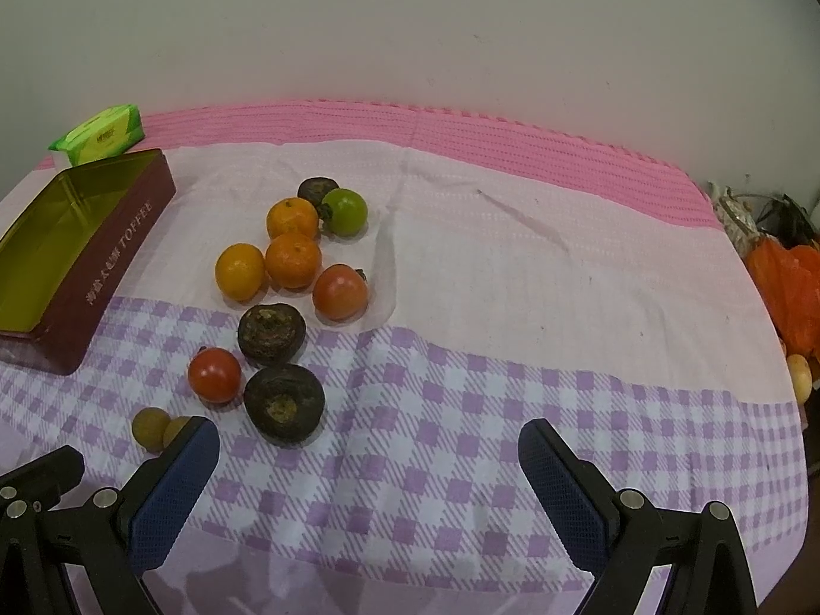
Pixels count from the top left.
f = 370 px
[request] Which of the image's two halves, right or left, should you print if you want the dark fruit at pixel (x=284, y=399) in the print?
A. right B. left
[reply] B
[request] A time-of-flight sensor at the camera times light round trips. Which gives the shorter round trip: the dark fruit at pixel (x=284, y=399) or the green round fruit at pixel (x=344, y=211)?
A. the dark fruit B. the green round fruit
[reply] A
